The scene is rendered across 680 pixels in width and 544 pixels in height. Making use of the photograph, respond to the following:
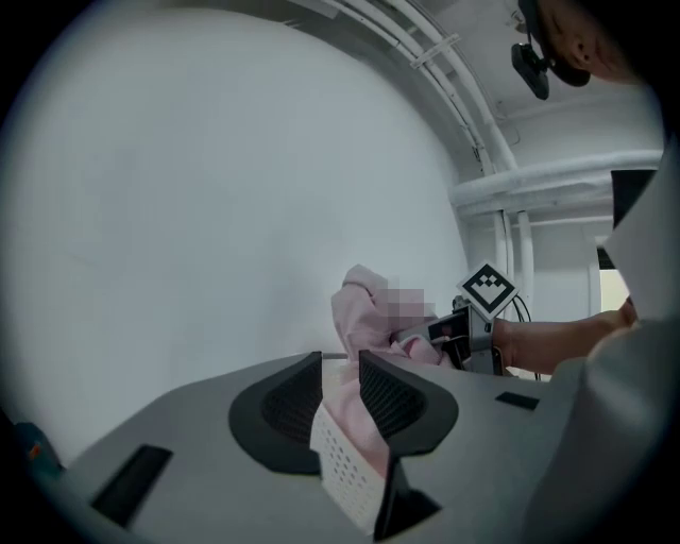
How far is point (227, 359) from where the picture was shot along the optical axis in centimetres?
30.6

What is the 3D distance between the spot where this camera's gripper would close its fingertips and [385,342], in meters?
0.114

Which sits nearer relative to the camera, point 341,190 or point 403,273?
point 341,190

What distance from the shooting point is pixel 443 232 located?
91.6 cm

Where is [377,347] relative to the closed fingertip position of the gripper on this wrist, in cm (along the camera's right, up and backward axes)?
(4.2, -4.7, -8.9)

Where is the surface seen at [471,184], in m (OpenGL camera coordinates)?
(0.961, 0.651, -0.895)

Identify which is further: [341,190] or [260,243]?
[341,190]

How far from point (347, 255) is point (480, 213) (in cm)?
132.9

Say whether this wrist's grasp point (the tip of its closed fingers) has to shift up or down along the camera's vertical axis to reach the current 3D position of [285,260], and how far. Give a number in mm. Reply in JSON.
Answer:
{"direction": "up", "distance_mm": 84}

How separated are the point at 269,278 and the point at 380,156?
26.54 inches

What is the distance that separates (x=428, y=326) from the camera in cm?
18.3

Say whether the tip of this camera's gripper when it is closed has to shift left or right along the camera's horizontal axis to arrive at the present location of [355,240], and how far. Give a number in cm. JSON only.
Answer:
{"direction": "right", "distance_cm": 4.2}

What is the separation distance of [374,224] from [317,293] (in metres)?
0.327

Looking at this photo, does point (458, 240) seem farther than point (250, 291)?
Yes

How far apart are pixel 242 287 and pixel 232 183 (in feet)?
0.842

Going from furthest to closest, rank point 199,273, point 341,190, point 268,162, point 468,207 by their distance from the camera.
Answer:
point 468,207 → point 341,190 → point 268,162 → point 199,273

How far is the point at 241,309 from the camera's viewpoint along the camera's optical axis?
33.3 centimetres

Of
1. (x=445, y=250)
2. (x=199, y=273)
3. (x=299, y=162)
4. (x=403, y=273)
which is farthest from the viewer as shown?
(x=445, y=250)

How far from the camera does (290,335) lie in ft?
1.288

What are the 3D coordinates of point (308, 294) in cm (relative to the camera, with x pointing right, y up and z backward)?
(-8.5, -5.9, -42.5)

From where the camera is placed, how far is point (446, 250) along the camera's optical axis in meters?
0.933

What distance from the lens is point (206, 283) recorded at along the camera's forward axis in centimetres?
29.4

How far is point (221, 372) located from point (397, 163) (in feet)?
3.375

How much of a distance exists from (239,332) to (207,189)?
345 millimetres

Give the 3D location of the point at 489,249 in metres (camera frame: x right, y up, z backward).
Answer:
(1.352, 0.215, -1.139)

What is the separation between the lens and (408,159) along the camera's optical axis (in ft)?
2.391

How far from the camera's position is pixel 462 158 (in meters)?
1.272
